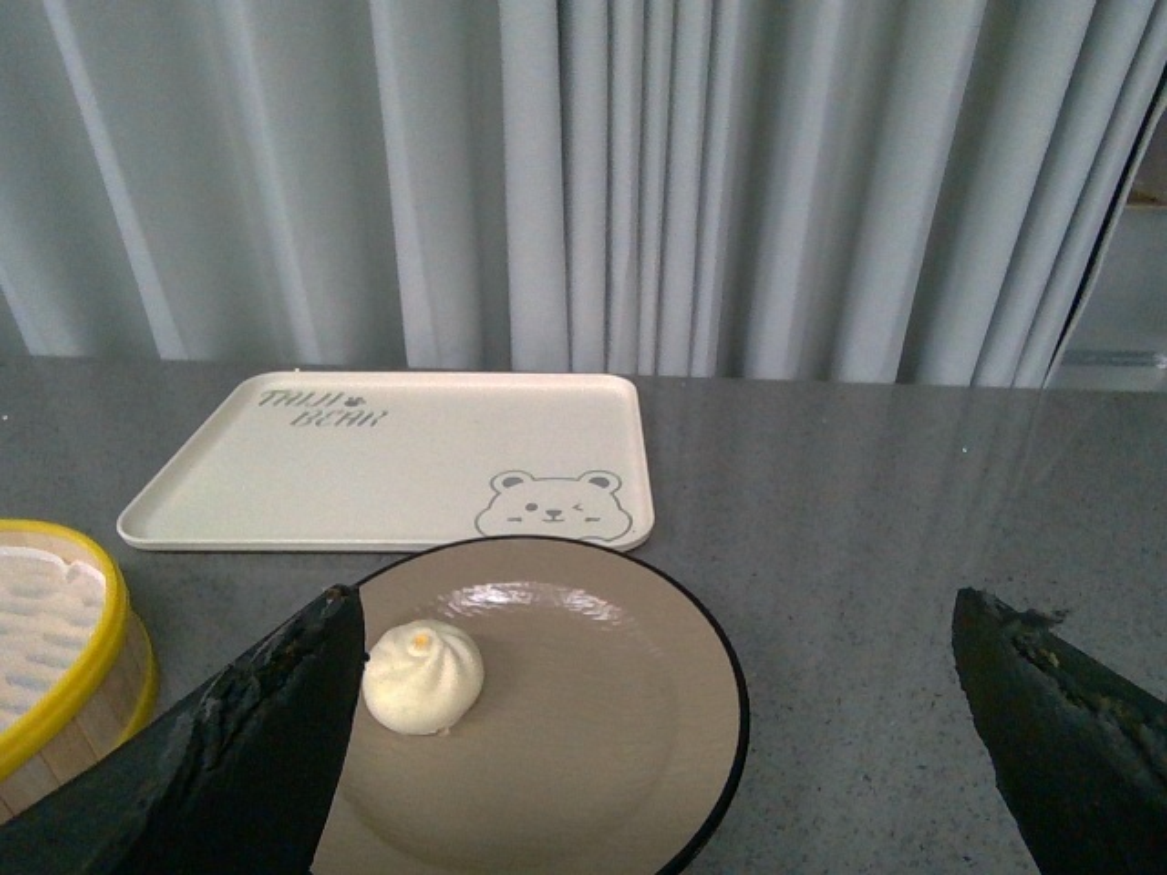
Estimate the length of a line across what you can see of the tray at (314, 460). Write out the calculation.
Actual size ≈ 37.8 cm
Edge pixels: (170, 461), (644, 461)
Apparent size = 644 − 170 = 474 px
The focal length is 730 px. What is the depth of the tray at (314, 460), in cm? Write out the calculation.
Distance = focal length × actual size ÷ apparent size = 730 × 37.8 ÷ 474 = 58.2 cm
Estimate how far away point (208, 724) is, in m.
0.070
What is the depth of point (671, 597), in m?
0.391
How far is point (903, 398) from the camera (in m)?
0.710
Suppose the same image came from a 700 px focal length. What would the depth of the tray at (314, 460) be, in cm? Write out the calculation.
Distance = focal length × actual size ÷ apparent size = 700 × 37.8 ÷ 474 = 55.8 cm
